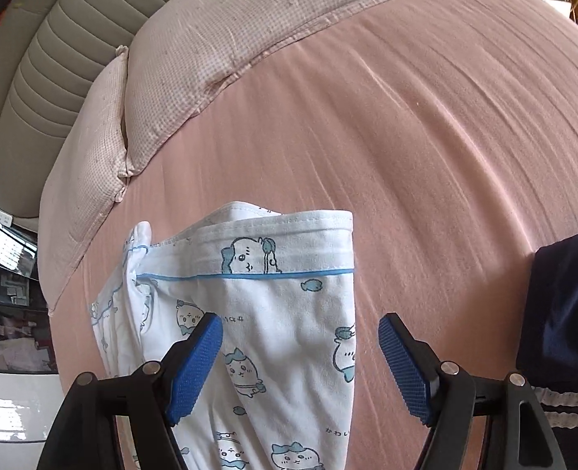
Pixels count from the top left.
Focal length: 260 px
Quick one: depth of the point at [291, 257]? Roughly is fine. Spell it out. Fifteen centimetres
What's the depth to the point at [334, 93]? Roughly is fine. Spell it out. Nineteen centimetres
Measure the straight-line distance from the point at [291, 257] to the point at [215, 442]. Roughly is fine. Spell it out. Eighteen centimetres
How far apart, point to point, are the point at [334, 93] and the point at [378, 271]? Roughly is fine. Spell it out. Fifteen centimetres
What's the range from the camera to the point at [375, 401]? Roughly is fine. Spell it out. Thirteen centimetres
